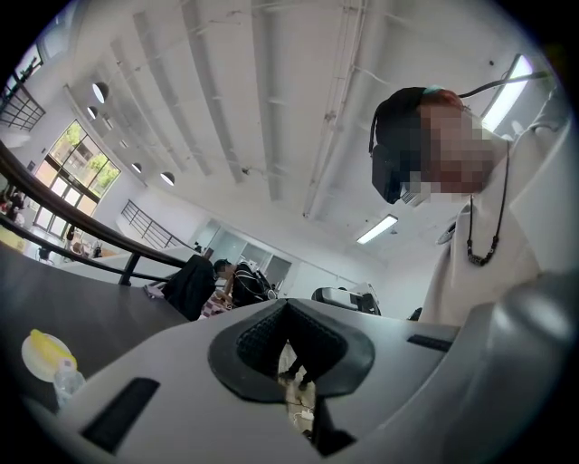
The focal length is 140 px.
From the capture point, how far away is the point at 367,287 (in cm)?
27.4

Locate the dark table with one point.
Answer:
[100, 309]

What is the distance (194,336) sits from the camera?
53 millimetres

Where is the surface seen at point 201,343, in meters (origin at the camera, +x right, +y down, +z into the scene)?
(-0.043, 0.054, 0.049)

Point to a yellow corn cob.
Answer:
(41,343)

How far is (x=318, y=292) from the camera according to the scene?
0.699 feet

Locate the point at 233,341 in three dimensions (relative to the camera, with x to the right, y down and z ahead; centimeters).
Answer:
(-2.7, 5.4, 5.4)

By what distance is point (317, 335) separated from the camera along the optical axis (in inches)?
2.81

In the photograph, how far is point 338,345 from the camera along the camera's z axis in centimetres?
5.7

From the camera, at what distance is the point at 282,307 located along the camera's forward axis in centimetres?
9.5

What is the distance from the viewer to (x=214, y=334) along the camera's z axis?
0.057m

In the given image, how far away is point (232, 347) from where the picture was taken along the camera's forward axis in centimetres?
5.0

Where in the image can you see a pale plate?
[27,365]

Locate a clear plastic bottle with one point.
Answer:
(63,387)
